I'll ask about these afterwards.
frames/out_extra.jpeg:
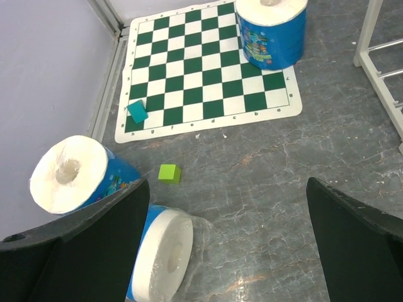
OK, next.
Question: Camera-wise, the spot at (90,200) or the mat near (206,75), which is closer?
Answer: the spot at (90,200)

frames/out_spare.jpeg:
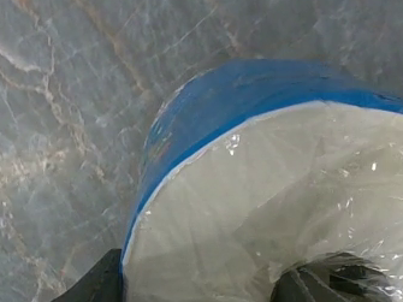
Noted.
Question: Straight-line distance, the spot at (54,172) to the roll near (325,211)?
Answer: approx. 16.4cm

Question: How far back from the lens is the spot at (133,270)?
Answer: approx. 12.1cm

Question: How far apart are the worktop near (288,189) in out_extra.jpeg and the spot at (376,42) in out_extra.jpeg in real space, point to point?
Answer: approx. 31.3cm

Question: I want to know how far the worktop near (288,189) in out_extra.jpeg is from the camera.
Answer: approx. 38.1cm

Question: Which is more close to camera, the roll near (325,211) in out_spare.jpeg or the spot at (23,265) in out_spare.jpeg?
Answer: the roll near (325,211) in out_spare.jpeg

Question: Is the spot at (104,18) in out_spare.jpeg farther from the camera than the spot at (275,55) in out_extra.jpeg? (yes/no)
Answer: no

